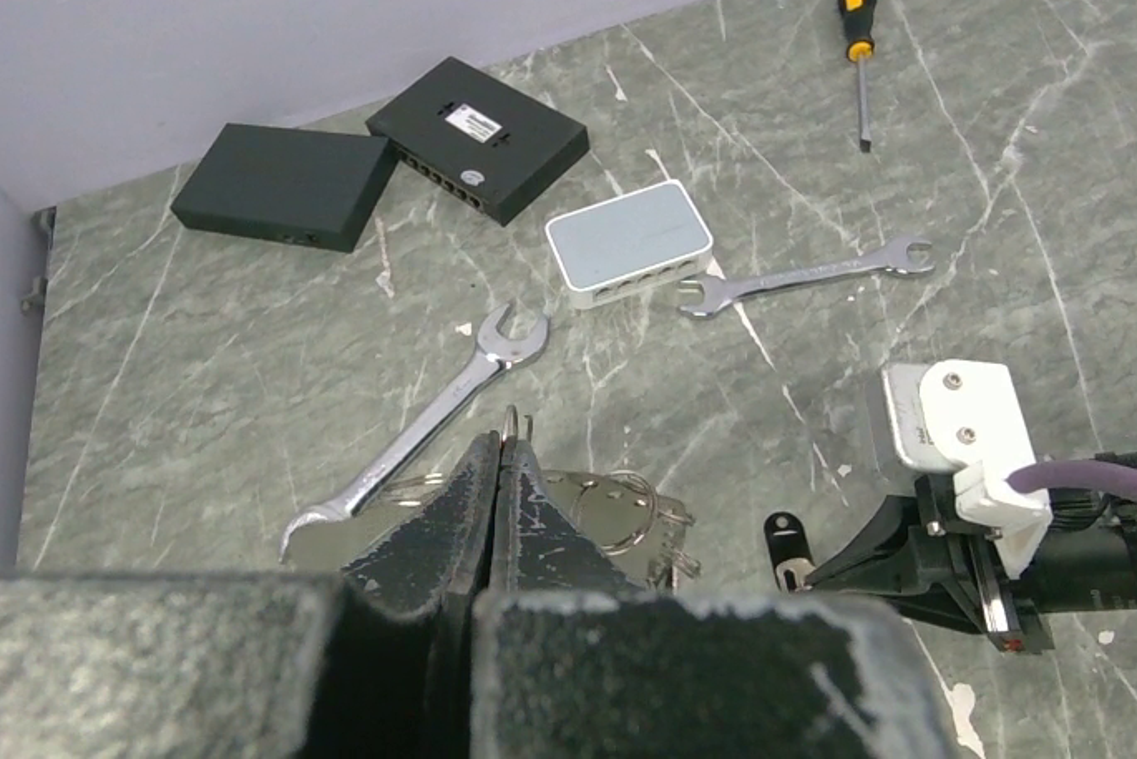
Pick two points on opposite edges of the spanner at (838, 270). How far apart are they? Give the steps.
Physical size ≈ 14.1 cm
Opposite edges: (703, 296), (912, 257)
Size in pixels = sqrt((912 - 703)^2 + (296 - 257)^2) = 213 px
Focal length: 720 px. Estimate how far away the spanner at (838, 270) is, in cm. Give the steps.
Depth = focal length * physical size / size in pixels = 720 * 14.1 / 213 = 47.7 cm
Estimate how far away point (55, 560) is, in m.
0.458
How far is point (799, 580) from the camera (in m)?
0.385
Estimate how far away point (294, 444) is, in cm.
47.5
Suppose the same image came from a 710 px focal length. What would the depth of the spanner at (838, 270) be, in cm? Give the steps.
Depth = focal length * physical size / size in pixels = 710 * 14.1 / 213 = 47.0 cm
